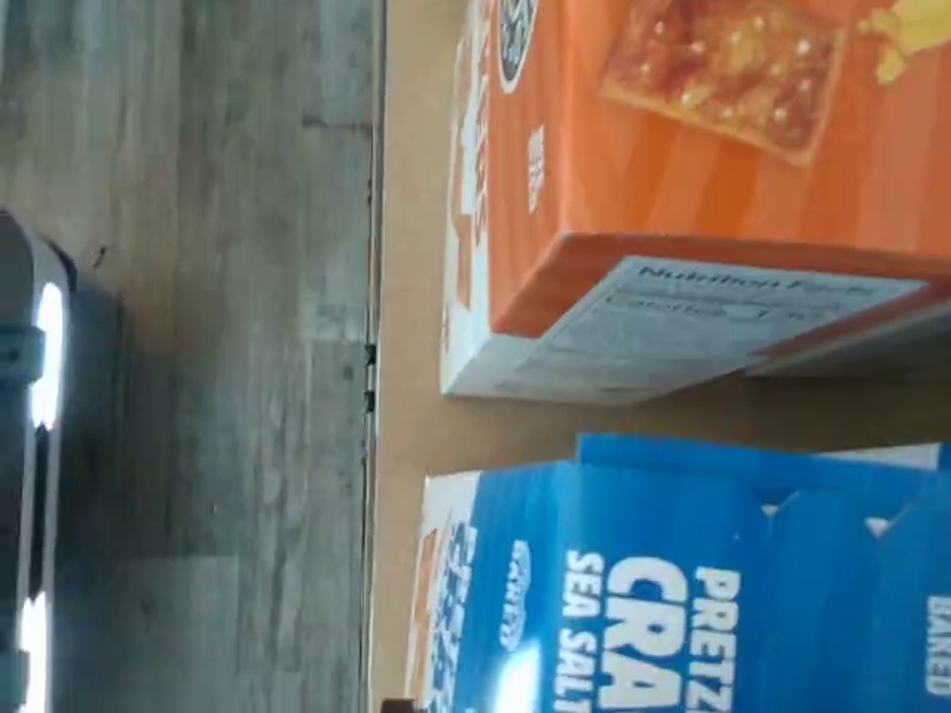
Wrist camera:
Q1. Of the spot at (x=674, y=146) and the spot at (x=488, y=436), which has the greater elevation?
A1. The spot at (x=674, y=146)

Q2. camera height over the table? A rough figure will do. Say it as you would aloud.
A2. Thirty-three centimetres

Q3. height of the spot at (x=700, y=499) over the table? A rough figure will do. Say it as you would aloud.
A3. Twenty-one centimetres

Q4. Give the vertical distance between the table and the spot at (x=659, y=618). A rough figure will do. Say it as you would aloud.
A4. Twenty-one centimetres

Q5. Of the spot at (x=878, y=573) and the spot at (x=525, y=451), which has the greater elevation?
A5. The spot at (x=878, y=573)

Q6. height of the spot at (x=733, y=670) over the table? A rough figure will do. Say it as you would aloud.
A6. Twenty-one centimetres

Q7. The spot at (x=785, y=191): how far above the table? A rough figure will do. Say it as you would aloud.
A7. Twenty-one centimetres

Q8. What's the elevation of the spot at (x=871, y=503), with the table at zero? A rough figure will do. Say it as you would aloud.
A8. Twenty-one centimetres

